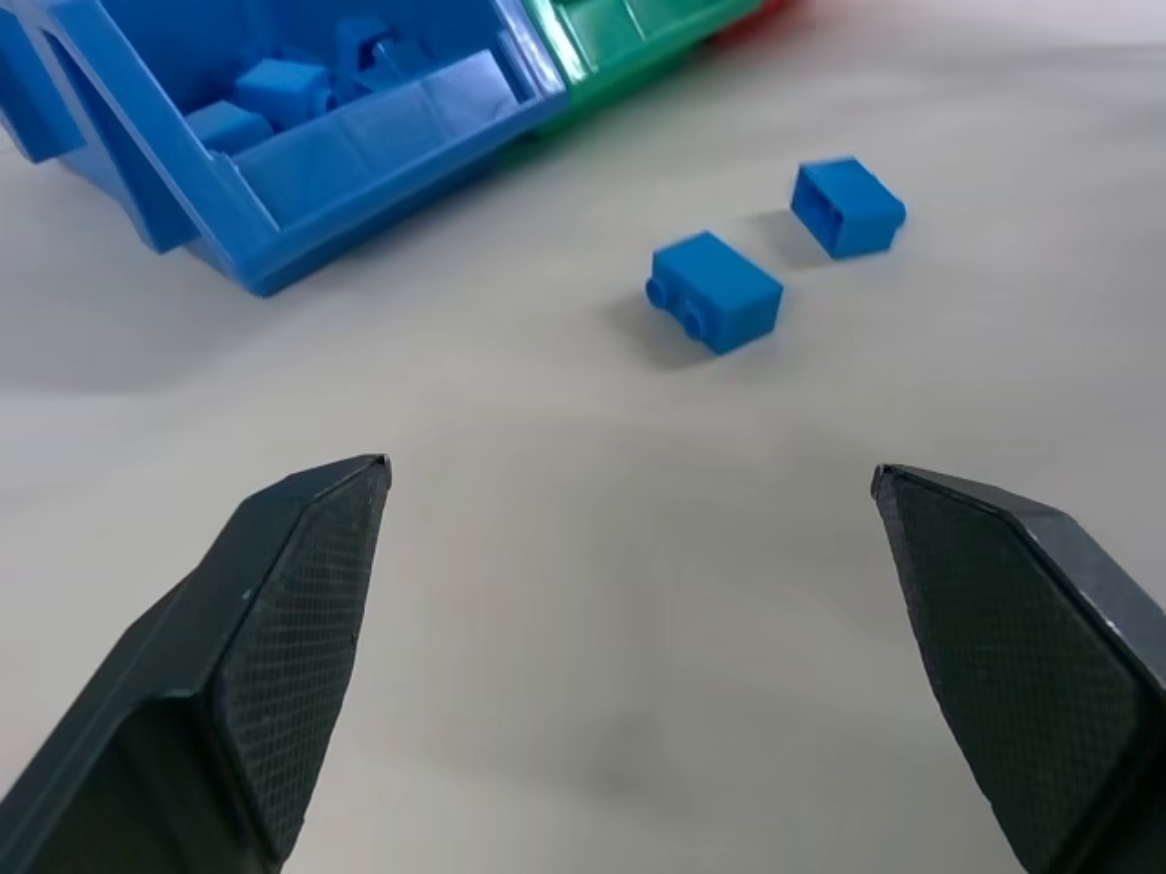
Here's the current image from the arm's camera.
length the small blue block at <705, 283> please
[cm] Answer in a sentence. I'd put the small blue block at <705, 283> at 3.8 centimetres.
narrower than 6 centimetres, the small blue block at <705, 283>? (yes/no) Yes
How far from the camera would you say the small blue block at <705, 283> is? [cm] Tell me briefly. Looks like 19.1 centimetres.
